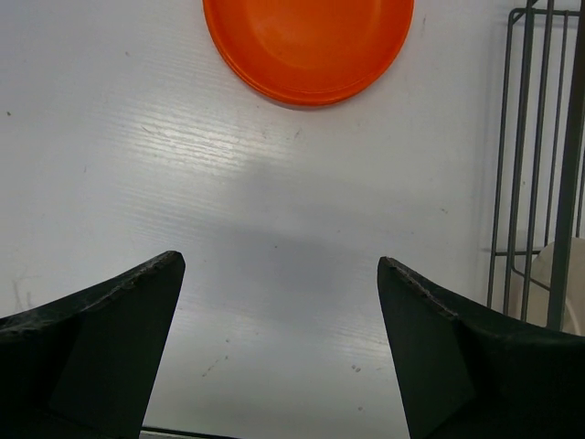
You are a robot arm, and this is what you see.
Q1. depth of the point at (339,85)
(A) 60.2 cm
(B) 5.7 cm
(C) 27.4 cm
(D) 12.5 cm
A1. C

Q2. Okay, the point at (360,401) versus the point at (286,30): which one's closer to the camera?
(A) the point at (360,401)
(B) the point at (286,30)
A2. B

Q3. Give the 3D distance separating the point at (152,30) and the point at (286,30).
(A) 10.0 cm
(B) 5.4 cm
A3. A

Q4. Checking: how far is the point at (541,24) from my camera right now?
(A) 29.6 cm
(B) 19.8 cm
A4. A

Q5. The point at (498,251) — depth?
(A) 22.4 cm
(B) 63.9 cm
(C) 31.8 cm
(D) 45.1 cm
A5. C

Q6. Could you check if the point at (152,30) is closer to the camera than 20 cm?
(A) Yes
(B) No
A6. B

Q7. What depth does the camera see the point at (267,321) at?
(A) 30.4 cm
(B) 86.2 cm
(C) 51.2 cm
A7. A

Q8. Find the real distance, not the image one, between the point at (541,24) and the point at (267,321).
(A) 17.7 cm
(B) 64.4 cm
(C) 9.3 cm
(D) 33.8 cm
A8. D

